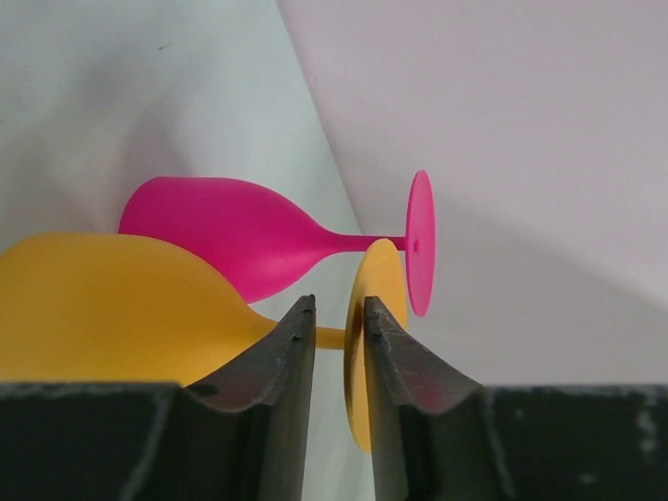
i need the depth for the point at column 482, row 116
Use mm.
Approximately 464 millimetres.
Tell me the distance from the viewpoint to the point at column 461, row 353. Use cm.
Approximately 88.3 centimetres.
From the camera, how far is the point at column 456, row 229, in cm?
Approximately 60.8 centimetres.
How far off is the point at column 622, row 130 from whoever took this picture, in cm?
Approximately 43.7 centimetres.
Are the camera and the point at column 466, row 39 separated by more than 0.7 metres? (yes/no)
No.
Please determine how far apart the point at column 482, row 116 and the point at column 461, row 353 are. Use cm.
Approximately 55.1 centimetres.
